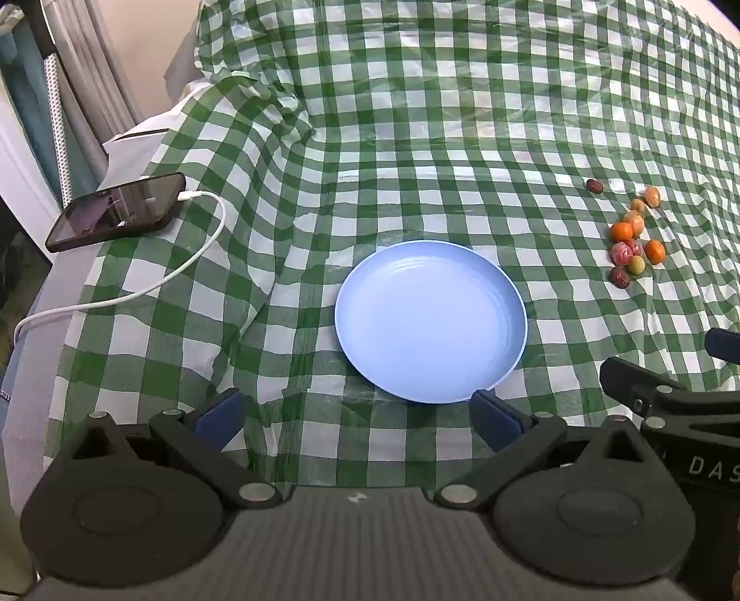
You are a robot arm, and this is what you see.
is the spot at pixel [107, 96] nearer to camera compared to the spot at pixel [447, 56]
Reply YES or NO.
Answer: NO
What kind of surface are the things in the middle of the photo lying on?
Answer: They are lying on a checked cloth or cover.
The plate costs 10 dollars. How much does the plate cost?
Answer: 10 dollars
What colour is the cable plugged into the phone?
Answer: The cable is white.
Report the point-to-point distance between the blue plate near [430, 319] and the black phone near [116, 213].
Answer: Approximately 335mm
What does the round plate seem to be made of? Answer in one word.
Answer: Plastic
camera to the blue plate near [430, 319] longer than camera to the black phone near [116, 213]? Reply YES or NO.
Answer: YES
